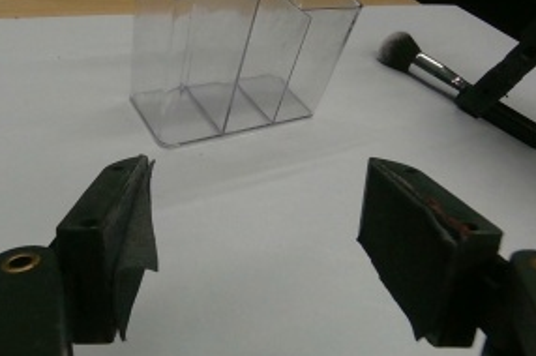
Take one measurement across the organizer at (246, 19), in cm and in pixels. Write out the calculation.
Actual span ~ 13.2 cm
Edges: (134, 44), (343, 44)
Span in pixels = 343 - 134 = 209 px
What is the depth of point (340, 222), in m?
0.234
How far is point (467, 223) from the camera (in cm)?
7.0
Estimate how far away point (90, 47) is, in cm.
31.5
